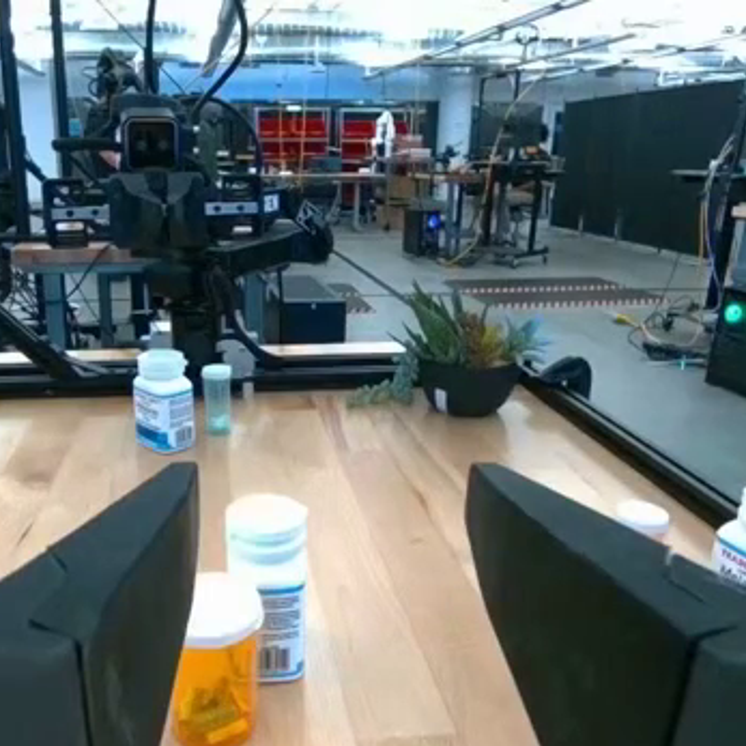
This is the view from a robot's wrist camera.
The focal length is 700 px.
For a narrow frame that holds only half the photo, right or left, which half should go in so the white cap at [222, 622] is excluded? right
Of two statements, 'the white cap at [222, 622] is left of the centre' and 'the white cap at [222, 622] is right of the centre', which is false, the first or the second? the second
